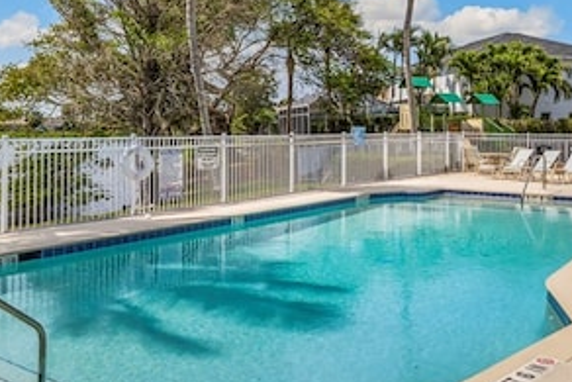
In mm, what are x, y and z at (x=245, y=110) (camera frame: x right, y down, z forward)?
(-1377, -2811, 22138)

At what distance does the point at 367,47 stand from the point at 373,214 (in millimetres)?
15897

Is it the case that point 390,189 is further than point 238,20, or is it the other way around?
point 238,20

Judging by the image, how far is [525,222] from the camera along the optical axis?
12122 millimetres

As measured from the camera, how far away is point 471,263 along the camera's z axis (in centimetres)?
895

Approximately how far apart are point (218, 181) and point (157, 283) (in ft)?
15.8

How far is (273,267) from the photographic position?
8525 mm

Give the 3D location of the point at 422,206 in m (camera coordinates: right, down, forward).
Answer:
(3.01, 0.31, 14.37)

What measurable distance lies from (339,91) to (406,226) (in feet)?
61.3

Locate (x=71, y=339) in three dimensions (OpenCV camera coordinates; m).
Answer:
(-1.82, 1.24, 5.67)

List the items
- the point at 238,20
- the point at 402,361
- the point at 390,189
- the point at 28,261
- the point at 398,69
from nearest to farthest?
the point at 402,361 → the point at 28,261 → the point at 390,189 → the point at 238,20 → the point at 398,69

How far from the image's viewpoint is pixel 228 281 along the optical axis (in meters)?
7.85

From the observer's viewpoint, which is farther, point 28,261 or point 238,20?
point 238,20

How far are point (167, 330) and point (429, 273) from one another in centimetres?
378

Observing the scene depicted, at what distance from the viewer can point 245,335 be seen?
5.92 metres

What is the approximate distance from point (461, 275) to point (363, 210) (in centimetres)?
541

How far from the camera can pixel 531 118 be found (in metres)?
32.8

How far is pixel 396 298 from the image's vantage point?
285 inches

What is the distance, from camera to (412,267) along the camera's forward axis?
28.8ft

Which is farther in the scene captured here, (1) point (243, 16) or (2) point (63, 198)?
(1) point (243, 16)

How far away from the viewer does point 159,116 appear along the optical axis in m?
17.3

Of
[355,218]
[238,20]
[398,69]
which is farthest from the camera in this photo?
[398,69]

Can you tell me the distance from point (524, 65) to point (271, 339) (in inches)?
1200
